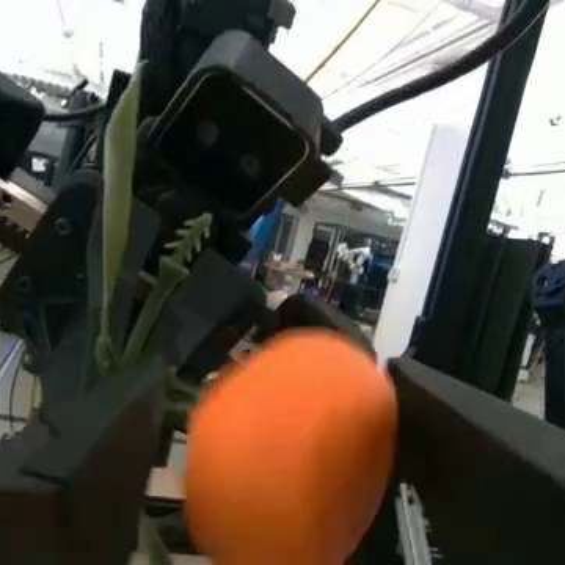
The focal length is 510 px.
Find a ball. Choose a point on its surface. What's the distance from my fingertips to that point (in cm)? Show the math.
Where the fingertips would meet: pixel (276, 376), depth: about 11.0 cm
Ball: pixel (291, 440), depth: about 8.2 cm
Forward = object depth - fingertip depth = 8.2 - 11.0 = -2.8 cm
Right of the fingertips: about 0.0 cm
Down from the fingertips: about 0.6 cm
Distance = sqrt(forward^2 + right^2 + down^2) = sqrt((-2.8)^2 + 0.0^2 + 0.6^2) = 2.9 cm
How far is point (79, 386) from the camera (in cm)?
12.7
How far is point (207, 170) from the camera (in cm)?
18.1
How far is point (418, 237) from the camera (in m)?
3.88
